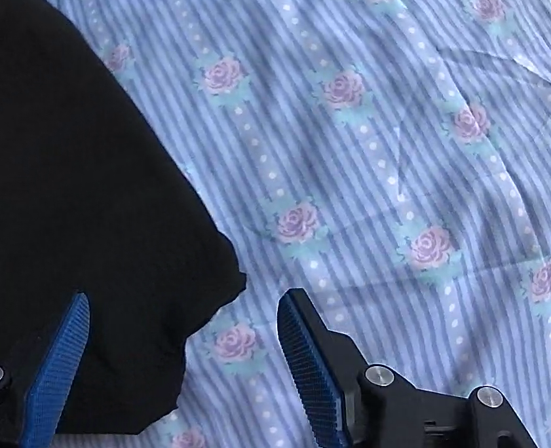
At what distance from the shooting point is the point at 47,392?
2.81 inches

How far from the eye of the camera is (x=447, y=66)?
18.5cm

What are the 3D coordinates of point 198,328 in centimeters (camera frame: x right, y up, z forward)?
(-3.5, -5.0, 18.6)

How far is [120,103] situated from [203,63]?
54mm

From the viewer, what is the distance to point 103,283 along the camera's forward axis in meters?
0.179

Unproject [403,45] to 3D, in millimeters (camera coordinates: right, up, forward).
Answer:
(71, 90, 189)

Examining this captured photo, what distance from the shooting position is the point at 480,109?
0.183 meters

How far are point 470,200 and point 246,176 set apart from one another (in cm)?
11.5

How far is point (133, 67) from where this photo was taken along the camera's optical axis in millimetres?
213

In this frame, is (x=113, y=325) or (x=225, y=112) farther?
(x=225, y=112)

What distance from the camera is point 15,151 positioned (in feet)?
0.636

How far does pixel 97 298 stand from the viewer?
0.588 ft

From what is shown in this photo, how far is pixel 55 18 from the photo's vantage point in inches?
7.86

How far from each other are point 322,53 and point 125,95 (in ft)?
0.345

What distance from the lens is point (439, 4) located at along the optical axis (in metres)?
0.186

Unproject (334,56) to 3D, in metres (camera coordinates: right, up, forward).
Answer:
(0.034, 0.085, 0.196)

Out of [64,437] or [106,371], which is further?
[64,437]

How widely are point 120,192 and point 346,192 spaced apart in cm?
10.9

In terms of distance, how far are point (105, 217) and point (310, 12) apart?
0.154m

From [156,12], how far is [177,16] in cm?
1.6
